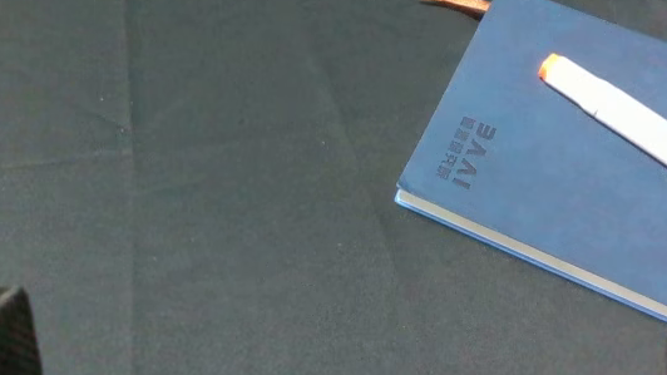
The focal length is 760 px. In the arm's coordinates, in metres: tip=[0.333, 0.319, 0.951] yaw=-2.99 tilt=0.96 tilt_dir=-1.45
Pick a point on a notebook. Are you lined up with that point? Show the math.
Notebook: at (542, 193)
Going straight down, the gripper lands: below the picture
Offset right in the picture ≈ 0.115 m
Offset up in the picture ≈ 0.137 m
Picture right, in the arm's axes = (cos(yaw), sin(yaw)) = (cos(-2.99), sin(-2.99)) = (-0.989, -0.151)
Picture up, in the arm's axes = (-sin(yaw), cos(yaw)) = (0.151, -0.989)
Move = offset right · picture right + offset up · picture up = 0.115 · (-0.989, -0.151) + 0.137 · (0.151, -0.989) = (-0.093, -0.153) m
New position = tip + move = (0.333, 0.319) + (-0.093, -0.153) = (0.240, 0.166) m
Length of the move = √((-0.093)² + (-0.153)²) = 0.179 m
Lined up (within 0.02 m)? 0.179 ≥ 0.02, so no
